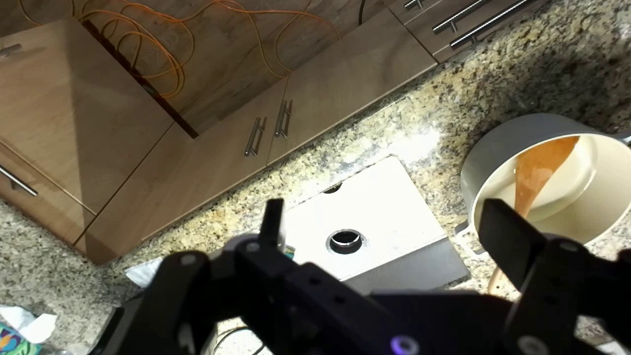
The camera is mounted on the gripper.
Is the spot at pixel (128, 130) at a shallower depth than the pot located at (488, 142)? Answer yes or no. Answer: No
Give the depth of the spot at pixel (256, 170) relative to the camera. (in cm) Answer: About 74.7cm
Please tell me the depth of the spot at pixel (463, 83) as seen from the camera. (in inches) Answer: About 22.3in
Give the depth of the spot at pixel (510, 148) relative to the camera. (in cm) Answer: About 53.4cm
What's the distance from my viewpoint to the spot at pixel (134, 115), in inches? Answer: About 53.7in
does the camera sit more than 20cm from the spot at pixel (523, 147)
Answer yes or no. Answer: Yes
